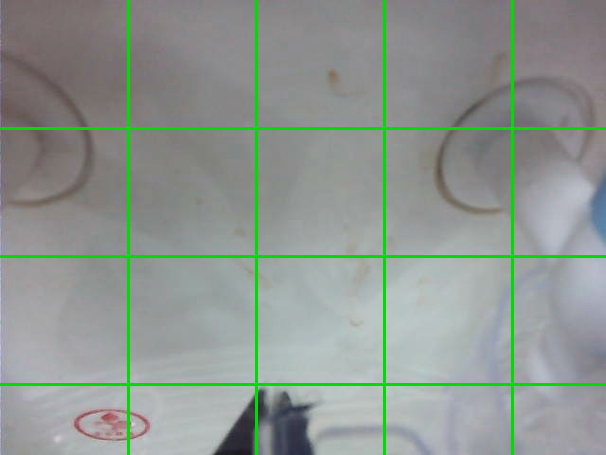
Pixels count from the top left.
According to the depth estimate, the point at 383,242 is 4.5 inches from the camera.
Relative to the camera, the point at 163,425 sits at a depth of 6.1 inches.
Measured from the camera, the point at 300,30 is 3.1 inches away.
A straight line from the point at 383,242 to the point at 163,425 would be 4.2 inches long.
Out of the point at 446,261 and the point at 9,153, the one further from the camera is the point at 446,261.
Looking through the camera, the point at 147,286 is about 4.4 inches away.
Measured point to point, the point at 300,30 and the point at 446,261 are 2.8 inches apart.
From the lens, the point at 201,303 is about 4.7 inches away.
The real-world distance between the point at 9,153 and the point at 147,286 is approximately 1.8 inches.
